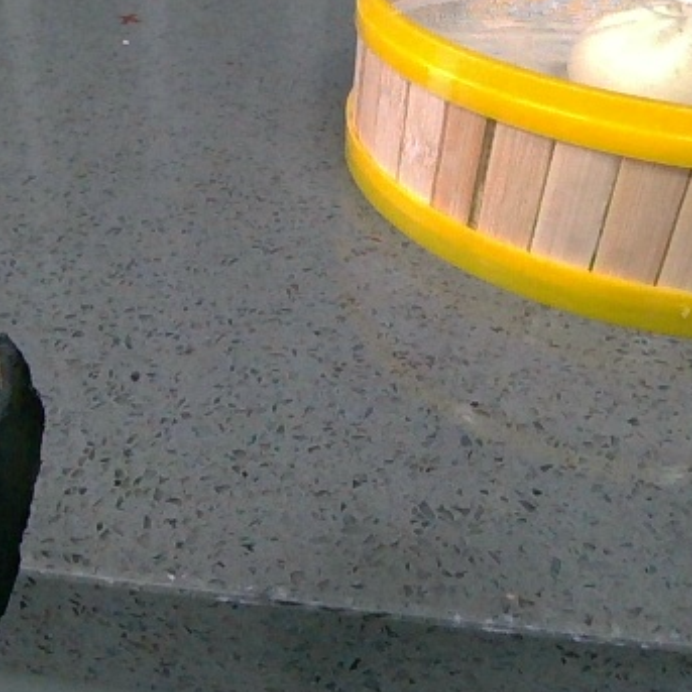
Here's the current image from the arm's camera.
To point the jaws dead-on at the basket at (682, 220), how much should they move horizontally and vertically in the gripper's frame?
Right by 93mm, down by 33mm.
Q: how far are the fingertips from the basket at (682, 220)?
145mm.
